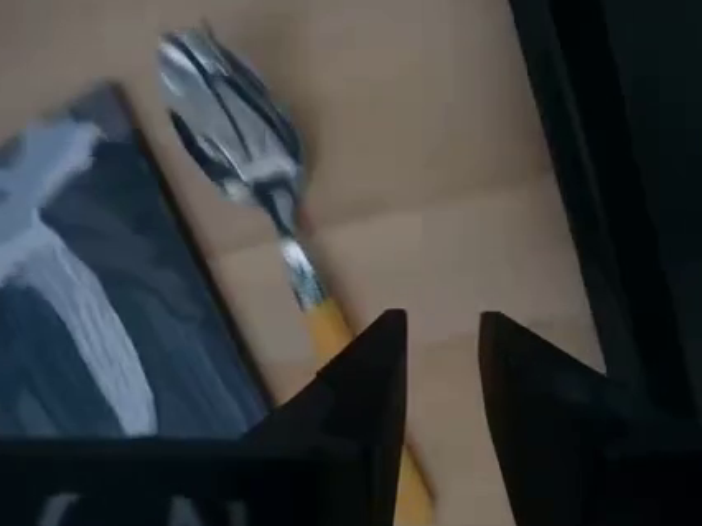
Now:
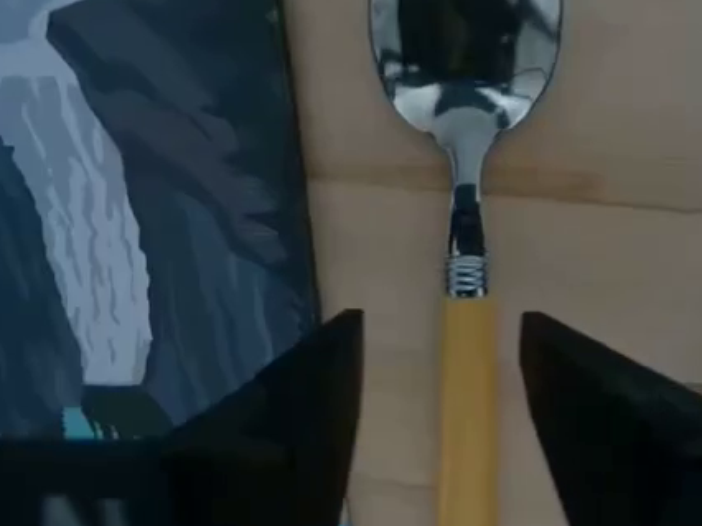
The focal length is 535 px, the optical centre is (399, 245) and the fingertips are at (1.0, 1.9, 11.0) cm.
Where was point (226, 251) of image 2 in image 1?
[173, 320]
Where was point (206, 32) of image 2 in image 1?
[116, 190]
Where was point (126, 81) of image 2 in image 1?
[86, 233]
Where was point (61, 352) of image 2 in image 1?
[107, 417]
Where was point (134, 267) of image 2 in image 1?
[127, 348]
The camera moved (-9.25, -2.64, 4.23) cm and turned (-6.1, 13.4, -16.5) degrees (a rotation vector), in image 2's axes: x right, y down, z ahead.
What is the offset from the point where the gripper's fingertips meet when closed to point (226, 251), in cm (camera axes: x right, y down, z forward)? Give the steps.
Match in image 1: (173, 320)
Lens distortion: small
Without the rotation = (173, 320) rotated by (6.1, -13.4, 16.5) degrees = (3, 173)
Parallax in x = 3 - 226 = -223 px
Pixels from centre = 3 - 399 = -396 px
Depth = (focal length * move right - pixels from centre * move ahead) / parallax = (535 * (-9.25) - (-396) * 4.23) / (-223) = (-4948.75 - (-1675.08)) / (-223) = -3273.67 / (-223) = 14.7 cm
Right of the camera = (x - centre x) * depth / focal length = (226 - 399) * 14.7 / 535 = -4.8 cm
Down from the camera = (y - centre y) * depth / focal length = (251 - 245) * 14.7 / 535 = 0.2 cm
Offset = (right, down, depth) - fingertips = (-4.8, 0.2, 14.7) - (1.0, 1.9, 11.0) = (-5.8, -1.7, 3.7) cm
Between the fingers? no
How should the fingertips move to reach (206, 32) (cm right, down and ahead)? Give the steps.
Match in image 1: (116, 190)
Lens distortion: small
Without the rotation = (116, 190) rotated by (6.1, -13.4, 16.5) degrees = (-36, 2)
Parallax in x = -36 - 206 = -242 px
Pixels from centre = -36 - 399 = -435 px
Depth = (focal length * move right - pixels from centre * move ahead) / parallax = (535 * (-9.25) - (-435) * 4.23) / (-242) = (-4948.75 - (-1840.05)) / (-242) = -3108.7 / (-242) = 12.8 cm
Right of the camera = (x - centre x) * depth / focal length = (206 - 399) * 12.8 / 535 = -4.6 cm
Down from the camera = (y - centre y) * depth / focal length = (32 - 245) * 12.8 / 535 = -5.1 cm
Offset = (right, down, depth) - fingertips = (-4.6, -5.1, 12.8) - (1.0, 1.9, 11.0) = (-5.6, -7.0, 1.8) cm
Between the fingers? no
